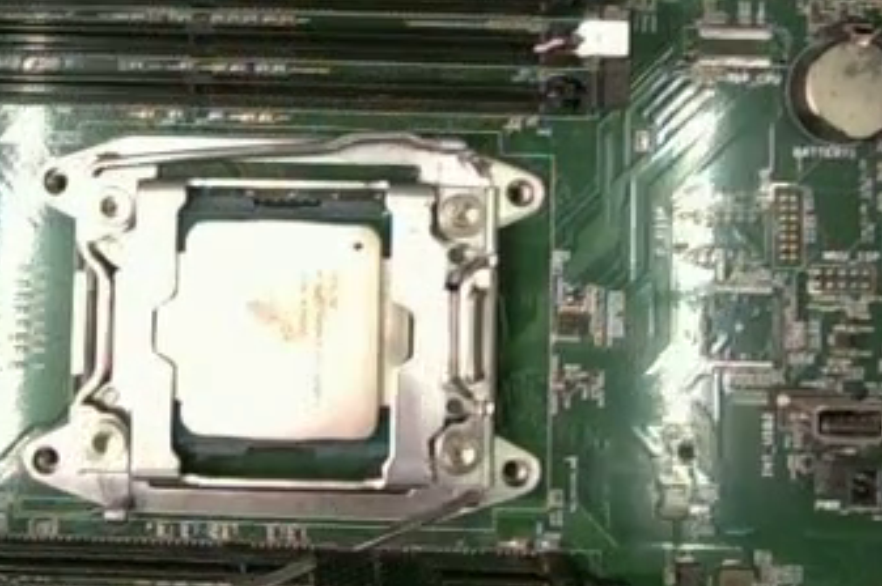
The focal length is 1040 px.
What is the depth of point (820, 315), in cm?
20.9
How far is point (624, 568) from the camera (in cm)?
20.6
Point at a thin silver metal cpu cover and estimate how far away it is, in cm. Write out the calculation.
Location: (464, 328)
Opposite edges: (259, 520), (263, 141)
Size in the image = sqrt((263 - 259)**2 + (520 - 141)**2) = 379 px
True size ~ 7.6 cm
Distance from the camera = focal length * true size / size in the image = 1040 * 7.6 / 379 = 20.9 cm
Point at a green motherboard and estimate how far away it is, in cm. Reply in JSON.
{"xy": [718, 275], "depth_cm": 20.9}
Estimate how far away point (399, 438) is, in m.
0.200
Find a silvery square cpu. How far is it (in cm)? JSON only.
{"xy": [276, 328], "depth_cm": 20.1}
